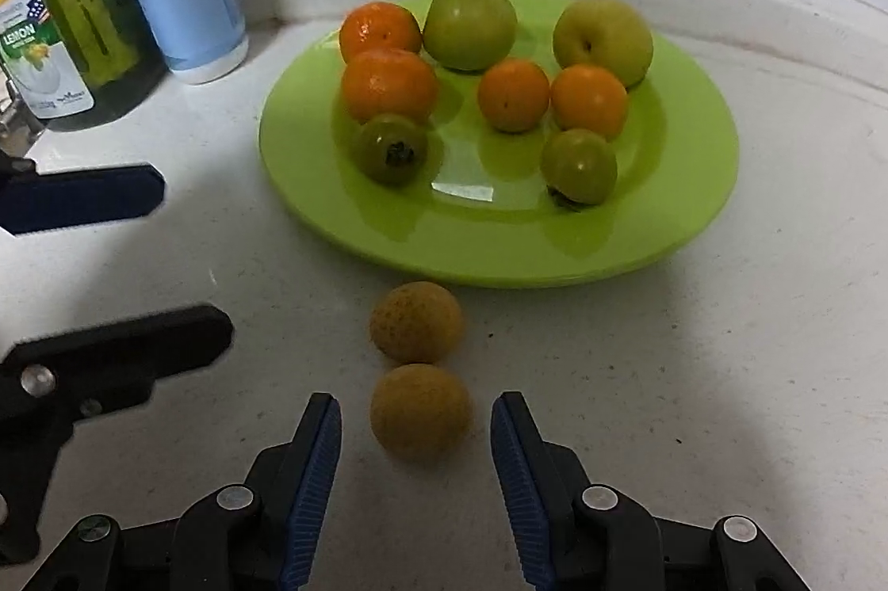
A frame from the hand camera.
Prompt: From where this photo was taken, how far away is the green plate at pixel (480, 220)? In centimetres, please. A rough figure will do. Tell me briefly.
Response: Depth: 18 cm.

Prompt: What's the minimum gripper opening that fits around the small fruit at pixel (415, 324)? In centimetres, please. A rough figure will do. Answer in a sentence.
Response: It's about 3 cm across.

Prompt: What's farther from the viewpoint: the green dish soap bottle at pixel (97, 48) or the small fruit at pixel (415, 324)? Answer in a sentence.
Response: I think the green dish soap bottle.

